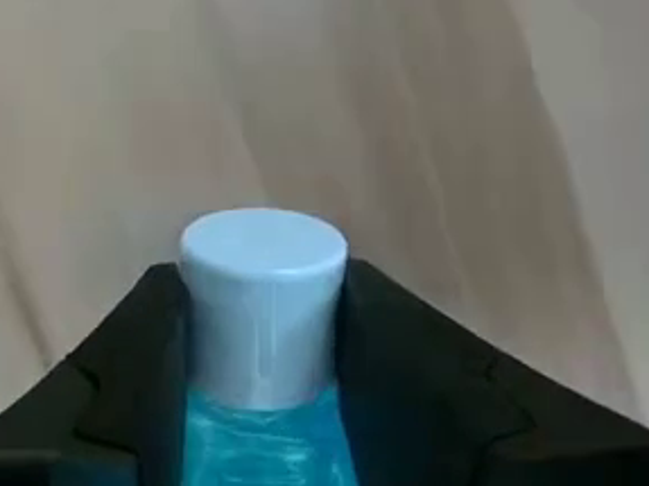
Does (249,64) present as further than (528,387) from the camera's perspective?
Yes

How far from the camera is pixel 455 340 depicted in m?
0.08

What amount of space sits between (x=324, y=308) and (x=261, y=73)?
0.138ft

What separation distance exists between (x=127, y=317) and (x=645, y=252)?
0.250 ft

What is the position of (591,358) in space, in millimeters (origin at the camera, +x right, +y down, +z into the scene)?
(40, 17, 122)

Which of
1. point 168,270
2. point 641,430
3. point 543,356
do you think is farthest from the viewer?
point 543,356

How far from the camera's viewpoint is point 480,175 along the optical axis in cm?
11.6

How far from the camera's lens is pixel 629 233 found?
11.6 cm

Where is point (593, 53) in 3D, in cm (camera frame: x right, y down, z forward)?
(3.7, -2.7, 11.0)

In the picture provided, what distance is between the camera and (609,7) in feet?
0.35

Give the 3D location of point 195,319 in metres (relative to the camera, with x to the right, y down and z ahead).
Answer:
(-0.016, 0.010, 0.093)

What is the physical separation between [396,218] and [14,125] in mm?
68

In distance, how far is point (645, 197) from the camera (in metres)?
0.11

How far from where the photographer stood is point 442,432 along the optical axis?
72 mm

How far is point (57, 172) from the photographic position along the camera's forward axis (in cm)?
12.4

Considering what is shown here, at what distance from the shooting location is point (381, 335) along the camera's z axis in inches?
3.36

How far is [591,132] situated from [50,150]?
0.09 m

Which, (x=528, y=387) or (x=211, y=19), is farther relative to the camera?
(x=211, y=19)

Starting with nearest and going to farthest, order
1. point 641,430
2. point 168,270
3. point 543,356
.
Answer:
point 641,430, point 168,270, point 543,356

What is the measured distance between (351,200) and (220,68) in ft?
0.10

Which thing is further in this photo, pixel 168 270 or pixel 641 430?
pixel 168 270

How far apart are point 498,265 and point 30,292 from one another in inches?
3.21

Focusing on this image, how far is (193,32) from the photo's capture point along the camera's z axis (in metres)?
0.12
